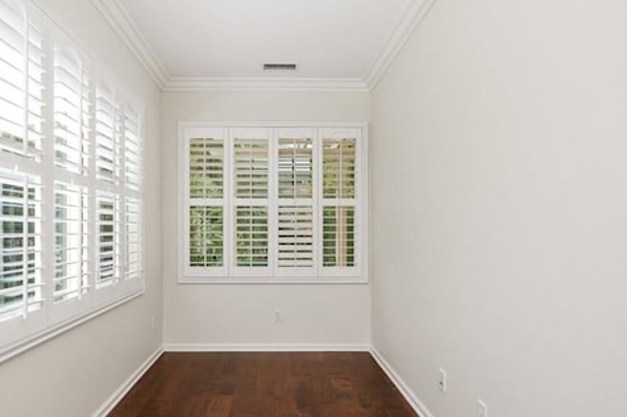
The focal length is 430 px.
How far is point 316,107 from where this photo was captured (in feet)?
13.9

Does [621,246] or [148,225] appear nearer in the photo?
[621,246]

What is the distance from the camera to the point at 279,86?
13.7 ft

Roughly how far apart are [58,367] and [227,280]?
2136 millimetres

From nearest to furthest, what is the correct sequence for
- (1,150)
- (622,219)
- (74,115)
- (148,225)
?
(622,219) < (1,150) < (74,115) < (148,225)

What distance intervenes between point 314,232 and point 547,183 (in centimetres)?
275

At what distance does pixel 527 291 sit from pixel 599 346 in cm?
36

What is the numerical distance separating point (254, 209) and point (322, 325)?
1.31 m

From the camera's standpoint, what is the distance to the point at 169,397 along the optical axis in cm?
287

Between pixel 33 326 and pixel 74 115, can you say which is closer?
pixel 33 326

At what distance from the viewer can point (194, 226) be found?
4.06 m

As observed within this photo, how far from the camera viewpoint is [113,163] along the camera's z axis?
9.13 ft

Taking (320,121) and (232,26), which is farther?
(320,121)

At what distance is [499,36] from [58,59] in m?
2.04

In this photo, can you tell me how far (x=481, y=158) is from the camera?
2.05m

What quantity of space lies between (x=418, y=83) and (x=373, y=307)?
2131 mm

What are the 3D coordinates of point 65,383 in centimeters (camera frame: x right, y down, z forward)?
(-127, 90, 204)

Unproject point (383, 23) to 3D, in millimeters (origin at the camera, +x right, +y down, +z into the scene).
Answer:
(490, -1319, 3168)

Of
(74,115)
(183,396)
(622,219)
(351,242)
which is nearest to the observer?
(622,219)

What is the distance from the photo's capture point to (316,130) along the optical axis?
4.22 metres

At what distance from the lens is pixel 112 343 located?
8.86ft

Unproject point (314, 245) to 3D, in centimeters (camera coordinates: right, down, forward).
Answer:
(0, 36, 416)

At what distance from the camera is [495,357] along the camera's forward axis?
1868mm
